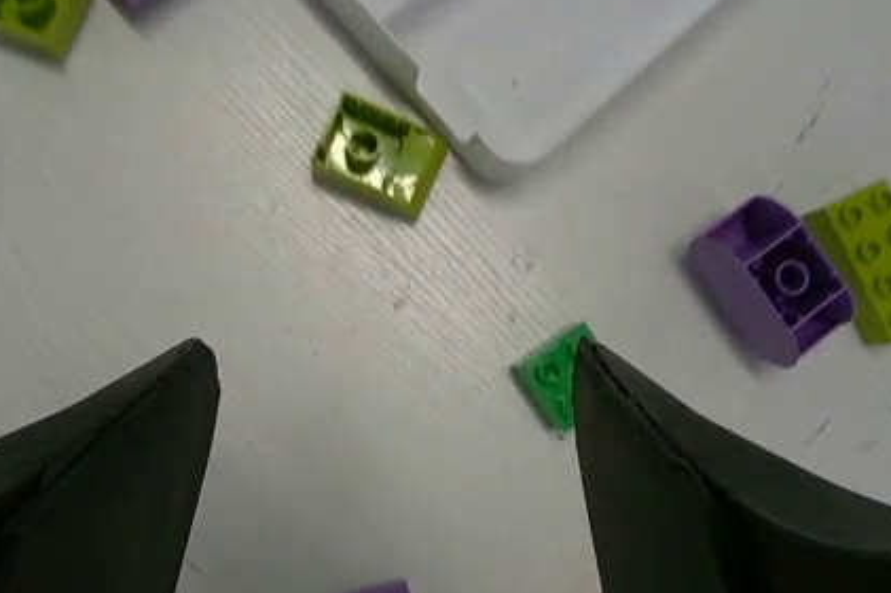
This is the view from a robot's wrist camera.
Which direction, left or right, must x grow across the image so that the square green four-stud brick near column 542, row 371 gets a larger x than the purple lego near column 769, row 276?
left
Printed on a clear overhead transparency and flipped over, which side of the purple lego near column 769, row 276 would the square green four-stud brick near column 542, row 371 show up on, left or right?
right
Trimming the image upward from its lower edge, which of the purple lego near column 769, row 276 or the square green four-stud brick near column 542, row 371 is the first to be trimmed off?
the square green four-stud brick
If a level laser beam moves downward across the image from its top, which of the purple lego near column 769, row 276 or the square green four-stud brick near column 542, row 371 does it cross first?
the purple lego
